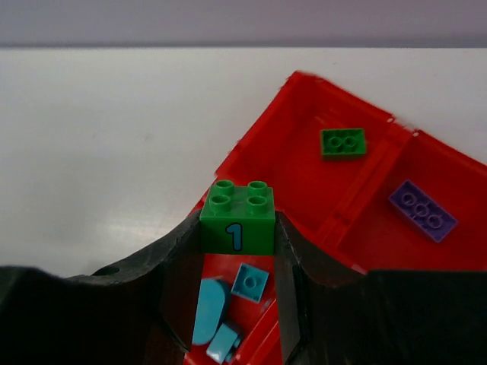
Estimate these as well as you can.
Which horizontal direction in the frame leads the purple plate @ (422, 206) to the red tray @ (293, 163)?
Options: left | right
left
Relative to the photo, should the flat green brick @ (343, 142) be pushed down or up so it arrives at the purple plate @ (422, 206)?
Options: down | up
down
Along the horizontal axis of the image, is the purple plate @ (422, 206) left or right of the flat green brick @ (343, 142)?
Options: right | left
right
